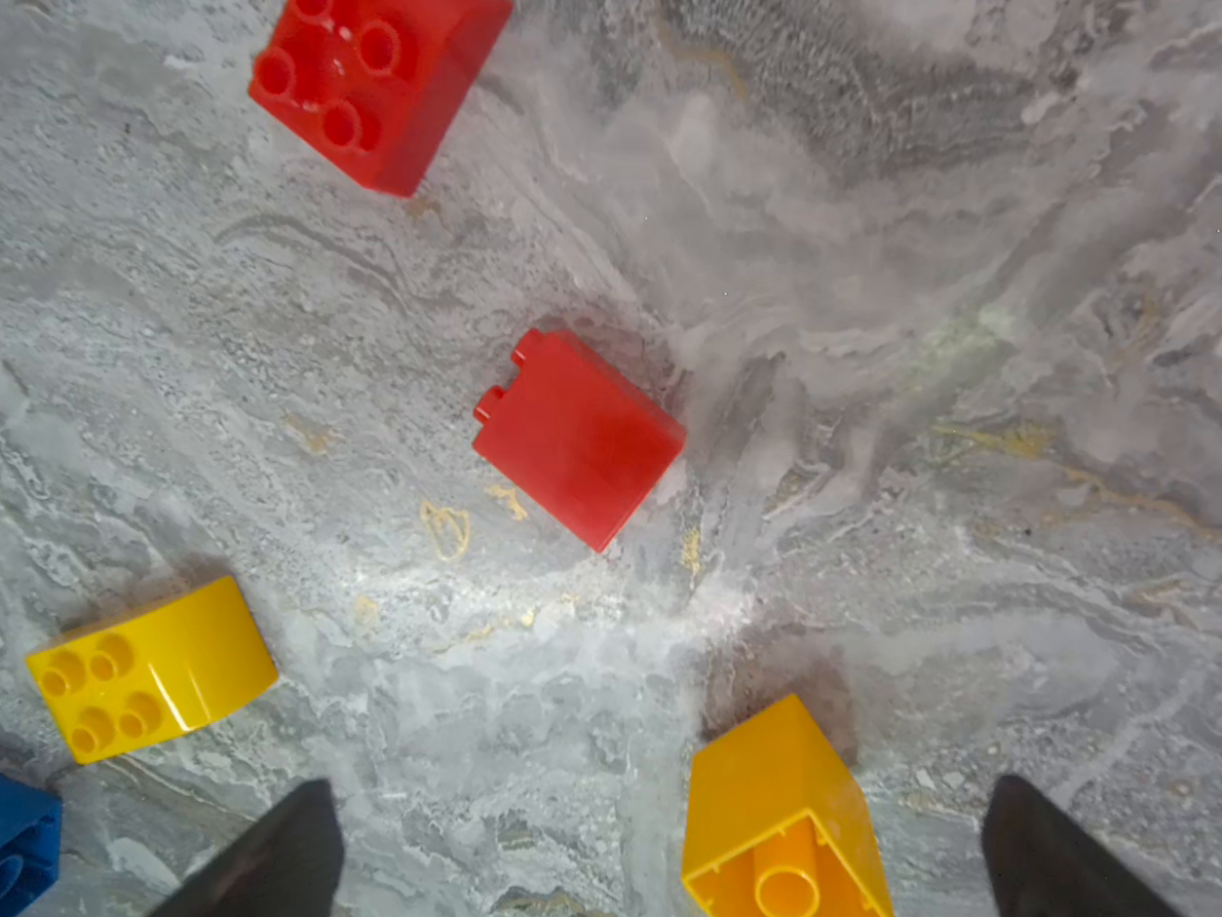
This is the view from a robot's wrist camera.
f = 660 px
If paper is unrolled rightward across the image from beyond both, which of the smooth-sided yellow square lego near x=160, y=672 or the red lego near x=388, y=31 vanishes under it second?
The red lego
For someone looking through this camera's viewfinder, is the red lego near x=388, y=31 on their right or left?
Left
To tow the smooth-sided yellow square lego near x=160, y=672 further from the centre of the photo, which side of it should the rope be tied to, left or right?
Left
